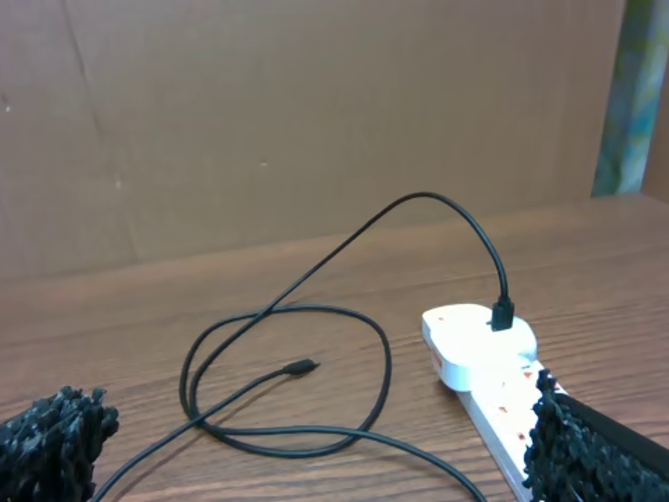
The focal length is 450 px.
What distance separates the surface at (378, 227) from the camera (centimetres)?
About 64.2 cm.
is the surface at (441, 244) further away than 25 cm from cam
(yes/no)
Yes.
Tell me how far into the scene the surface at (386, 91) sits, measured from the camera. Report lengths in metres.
About 0.577 m.
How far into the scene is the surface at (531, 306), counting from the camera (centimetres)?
About 44.0 cm.
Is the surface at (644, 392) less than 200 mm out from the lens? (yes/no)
No.
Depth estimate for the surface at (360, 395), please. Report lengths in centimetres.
About 35.5 cm.
